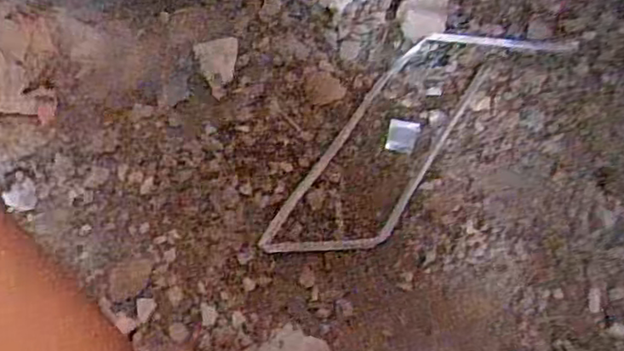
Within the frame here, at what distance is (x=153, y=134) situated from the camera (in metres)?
0.823

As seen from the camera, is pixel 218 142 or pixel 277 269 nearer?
pixel 277 269

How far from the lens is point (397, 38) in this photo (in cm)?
90.3

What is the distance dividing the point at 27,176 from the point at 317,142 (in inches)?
14.19

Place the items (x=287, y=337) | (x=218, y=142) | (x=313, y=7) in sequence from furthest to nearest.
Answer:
(x=313, y=7) → (x=218, y=142) → (x=287, y=337)

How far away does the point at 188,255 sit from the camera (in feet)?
2.468

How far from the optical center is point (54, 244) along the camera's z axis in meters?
0.751

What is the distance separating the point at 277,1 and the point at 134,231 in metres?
0.374

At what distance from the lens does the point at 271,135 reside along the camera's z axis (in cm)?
83.1

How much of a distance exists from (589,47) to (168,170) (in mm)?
621

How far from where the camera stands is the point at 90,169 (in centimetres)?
79.8

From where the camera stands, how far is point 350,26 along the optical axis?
908 mm

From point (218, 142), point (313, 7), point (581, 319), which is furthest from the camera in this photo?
point (313, 7)

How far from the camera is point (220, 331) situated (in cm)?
70.8

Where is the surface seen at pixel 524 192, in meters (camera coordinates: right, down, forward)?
(0.265, 0.021, 0.786)

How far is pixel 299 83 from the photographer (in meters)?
0.866

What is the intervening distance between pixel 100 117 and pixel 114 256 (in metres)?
0.189

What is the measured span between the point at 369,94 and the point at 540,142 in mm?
235

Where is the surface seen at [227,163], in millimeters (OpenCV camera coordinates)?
(-107, -15, 808)

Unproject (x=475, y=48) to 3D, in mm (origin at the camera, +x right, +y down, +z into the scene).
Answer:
(227, -177, 876)

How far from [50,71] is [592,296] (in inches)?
28.26

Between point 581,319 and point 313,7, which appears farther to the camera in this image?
point 313,7
